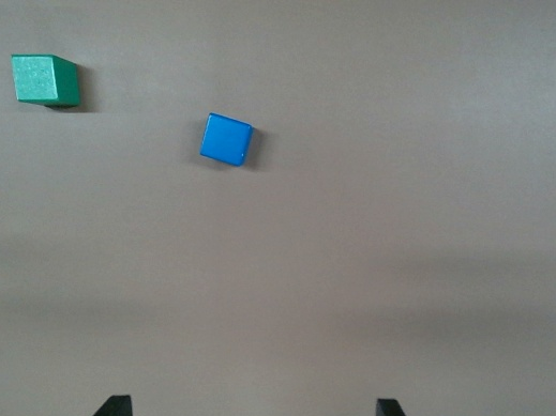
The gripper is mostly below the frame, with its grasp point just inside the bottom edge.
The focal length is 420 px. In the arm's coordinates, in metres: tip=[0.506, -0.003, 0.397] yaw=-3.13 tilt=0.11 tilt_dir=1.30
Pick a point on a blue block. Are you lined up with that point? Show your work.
Blue block: pixel (225, 140)
Going straight down, the gripper lands at: (283, 236)
Error right in the picture ≈ -0.065 m
Error up in the picture ≈ 0.122 m
Picture right, in the arm's axes = (cos(yaw), sin(yaw)) = (cos(-3.13), sin(-3.13)) = (-1.000, -0.012)
Picture up, in the arm's axes = (-sin(yaw), cos(yaw)) = (0.012, -1.000)
Move = error right * picture right + error up * picture up = -0.065 * (-1.000, -0.012) + 0.122 * (0.012, -1.000) = (0.066, -0.121) m
New position = tip + move = (0.506, -0.003) + (0.066, -0.121) = (0.572, -0.124) m
Length of the move = sqrt(0.066^2 + (-0.121)^2) = 0.138 m
Lined up (within 0.02 m)? 0.138 >= 0.02, so no
